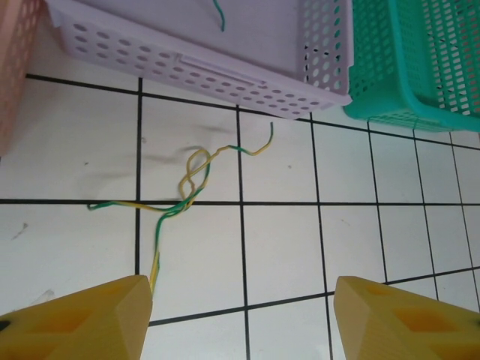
Question: Is a lilac basket in the frame?
Answer: yes

Question: Point to any tiles, then give the depth in centimeters. Answer absent if you can't see it.
Answer: (75, 150), 24 centimeters

